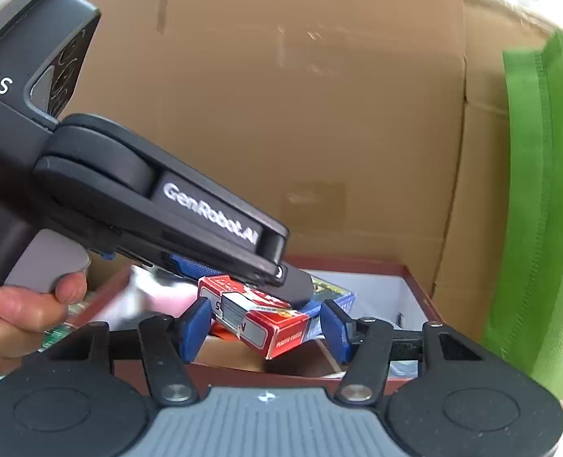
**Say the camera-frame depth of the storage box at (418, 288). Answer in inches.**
Approximately 10.5 inches.

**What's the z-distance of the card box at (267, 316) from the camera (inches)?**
The depth is 5.1 inches.

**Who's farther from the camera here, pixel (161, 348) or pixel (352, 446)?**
Pixel (161, 348).

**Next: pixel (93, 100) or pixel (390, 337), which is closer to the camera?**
Pixel (390, 337) is nearer the lens.

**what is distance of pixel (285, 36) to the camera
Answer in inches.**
9.9 inches, roughly.

